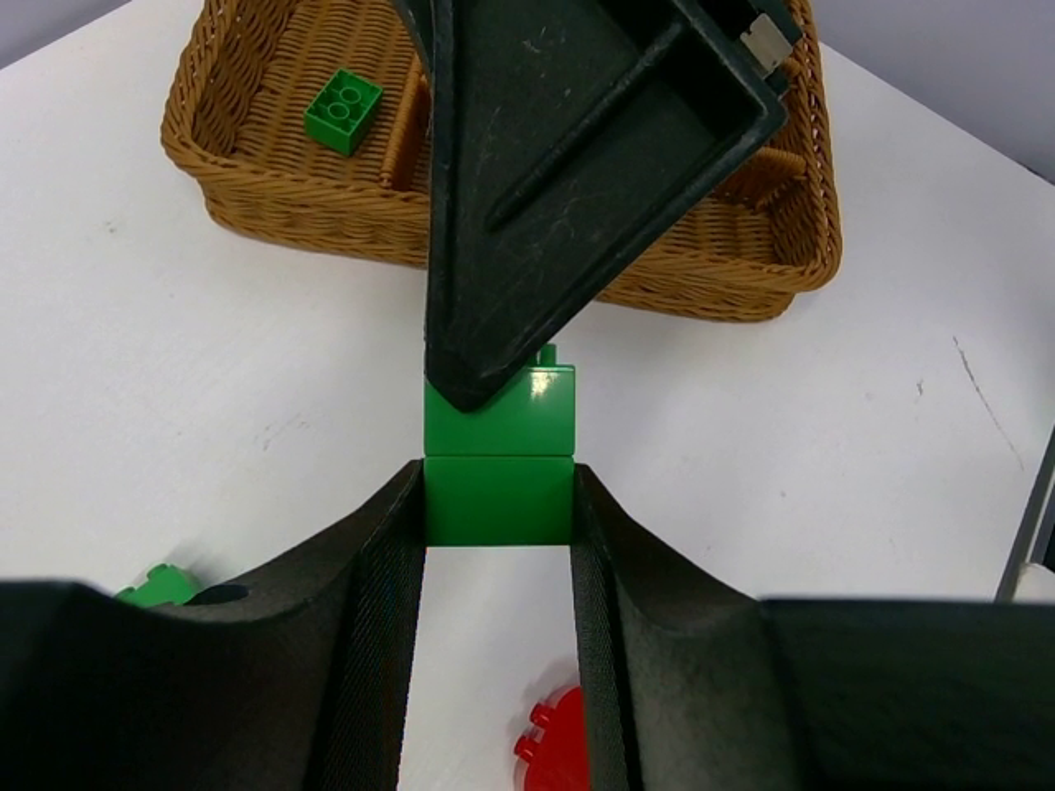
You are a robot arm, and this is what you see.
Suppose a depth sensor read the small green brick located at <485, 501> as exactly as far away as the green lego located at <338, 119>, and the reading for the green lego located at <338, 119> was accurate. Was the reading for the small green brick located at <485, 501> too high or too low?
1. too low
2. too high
2
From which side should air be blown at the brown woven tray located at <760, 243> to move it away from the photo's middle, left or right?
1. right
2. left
2
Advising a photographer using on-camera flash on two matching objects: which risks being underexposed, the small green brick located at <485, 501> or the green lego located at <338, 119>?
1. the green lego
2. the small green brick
1
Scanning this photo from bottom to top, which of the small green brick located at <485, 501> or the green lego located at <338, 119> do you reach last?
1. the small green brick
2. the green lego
2
